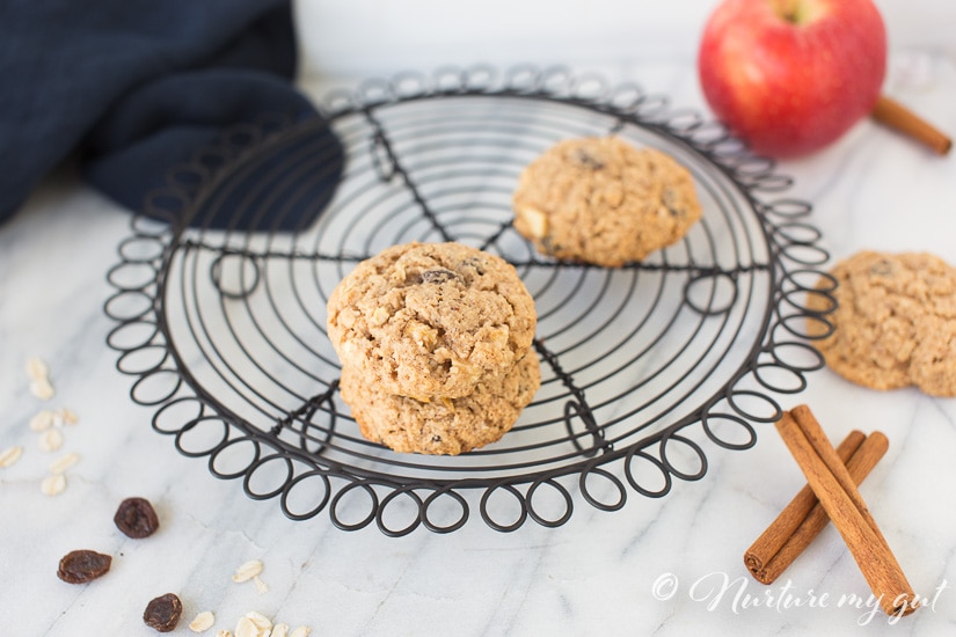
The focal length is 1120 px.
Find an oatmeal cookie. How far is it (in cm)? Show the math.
Pixel: (431, 319)
Edge pixels: (327, 323), (535, 314)
Size in pixels = sqrt((535 - 327)**2 + (323 - 314)**2) = 208 px
Real size ~ 6.5 cm
Distance from the camera = focal length * real size / size in pixels = 1120 * 6.5 / 208 = 35.0 cm
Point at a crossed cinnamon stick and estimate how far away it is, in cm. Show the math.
Pixel: (834, 507)
Edge pixels: (793, 410), (888, 614)
Size in pixels = sqrt((888 - 793)**2 + (614 - 410)**2) = 225 px
Real size ~ 7.1 cm
Distance from the camera = focal length * real size / size in pixels = 1120 * 7.1 / 225 = 35.3 cm
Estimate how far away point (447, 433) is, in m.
0.35
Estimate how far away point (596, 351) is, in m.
0.42
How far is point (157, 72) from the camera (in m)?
0.49
